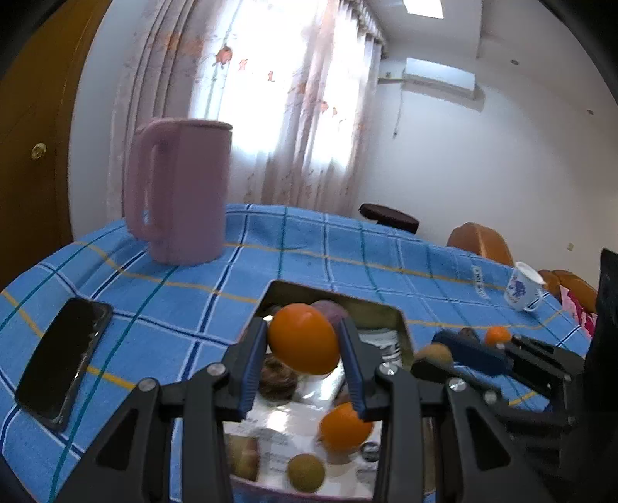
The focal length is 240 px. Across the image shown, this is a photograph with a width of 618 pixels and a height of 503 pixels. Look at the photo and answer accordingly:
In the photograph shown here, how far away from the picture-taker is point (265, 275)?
0.34 metres

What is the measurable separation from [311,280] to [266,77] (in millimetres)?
1188

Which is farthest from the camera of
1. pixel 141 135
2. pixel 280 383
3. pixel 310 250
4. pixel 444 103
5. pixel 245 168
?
pixel 444 103

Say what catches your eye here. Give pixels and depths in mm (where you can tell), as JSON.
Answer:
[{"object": "yellow-green fruit", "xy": [306, 473]}, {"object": "white mug", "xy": [523, 286]}, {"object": "blue checked tablecloth", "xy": [309, 240], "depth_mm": 440}, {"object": "pink tin box", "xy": [401, 323], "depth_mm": 229}, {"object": "kiwi", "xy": [432, 354], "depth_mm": 112}, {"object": "pink jug", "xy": [179, 194], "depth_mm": 280}]

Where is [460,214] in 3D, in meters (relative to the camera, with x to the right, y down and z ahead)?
(1.710, -0.540, 2.085)

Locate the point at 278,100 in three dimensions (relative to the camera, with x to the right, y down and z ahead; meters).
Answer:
(-0.138, -0.950, 1.127)

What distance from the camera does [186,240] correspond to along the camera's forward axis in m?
0.31

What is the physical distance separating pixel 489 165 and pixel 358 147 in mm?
1482

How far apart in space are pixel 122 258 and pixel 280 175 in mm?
1230

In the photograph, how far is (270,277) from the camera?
336 mm

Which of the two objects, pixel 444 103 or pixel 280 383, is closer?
pixel 280 383

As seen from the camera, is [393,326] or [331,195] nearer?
[393,326]

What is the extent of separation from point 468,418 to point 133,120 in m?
0.96

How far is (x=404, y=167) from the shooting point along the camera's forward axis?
226.3cm

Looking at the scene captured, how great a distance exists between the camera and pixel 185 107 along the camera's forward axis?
0.69 metres

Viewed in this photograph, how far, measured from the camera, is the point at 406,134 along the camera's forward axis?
2.13 m

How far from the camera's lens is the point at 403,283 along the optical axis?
0.40 metres

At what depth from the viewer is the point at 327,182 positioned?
6.681 ft
